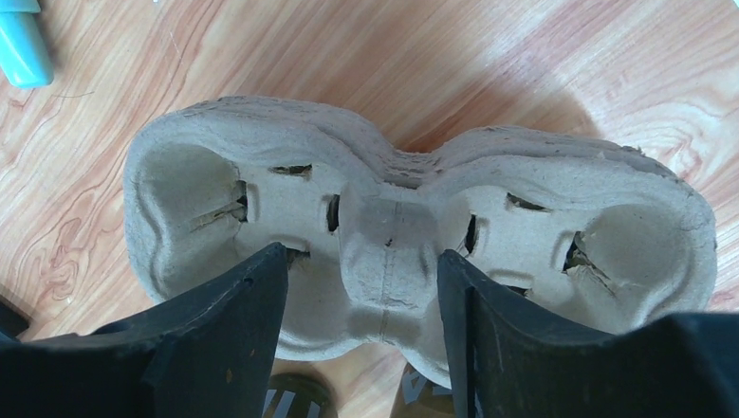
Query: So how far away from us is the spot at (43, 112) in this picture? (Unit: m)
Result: 0.248
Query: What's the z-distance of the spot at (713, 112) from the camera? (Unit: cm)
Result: 18.4
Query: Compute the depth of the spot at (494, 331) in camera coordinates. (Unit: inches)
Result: 2.9
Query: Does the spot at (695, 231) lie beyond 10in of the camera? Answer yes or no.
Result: No.
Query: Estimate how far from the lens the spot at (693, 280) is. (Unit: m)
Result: 0.132
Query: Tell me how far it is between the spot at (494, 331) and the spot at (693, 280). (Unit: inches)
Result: 4.1
